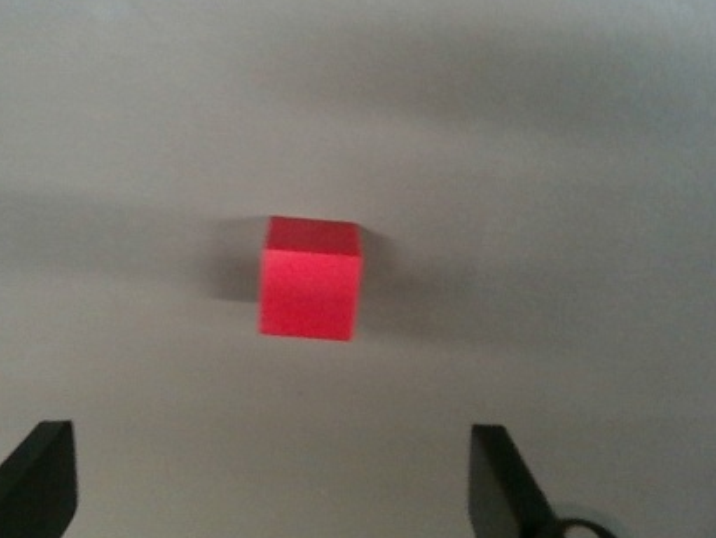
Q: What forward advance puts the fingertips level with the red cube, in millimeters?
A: 60 millimetres
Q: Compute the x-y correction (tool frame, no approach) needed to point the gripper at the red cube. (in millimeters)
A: right 9 millimetres; up 43 millimetres
